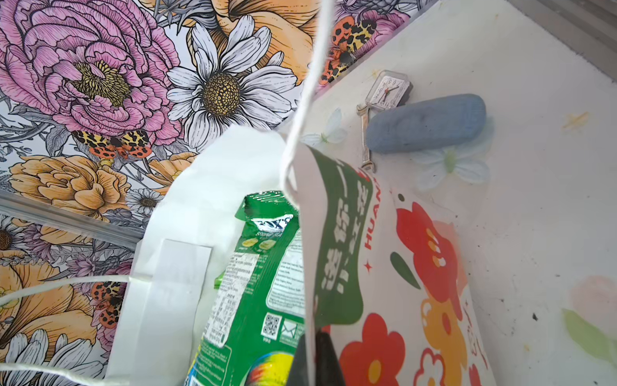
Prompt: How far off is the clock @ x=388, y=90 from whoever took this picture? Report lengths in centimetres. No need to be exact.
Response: 42

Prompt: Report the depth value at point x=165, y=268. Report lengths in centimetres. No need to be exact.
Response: 24

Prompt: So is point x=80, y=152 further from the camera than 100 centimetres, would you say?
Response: no

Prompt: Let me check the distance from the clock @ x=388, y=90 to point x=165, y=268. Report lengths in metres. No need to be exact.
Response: 0.39

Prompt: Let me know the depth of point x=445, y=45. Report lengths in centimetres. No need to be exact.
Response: 42

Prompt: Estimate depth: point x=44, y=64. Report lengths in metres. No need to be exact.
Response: 0.50

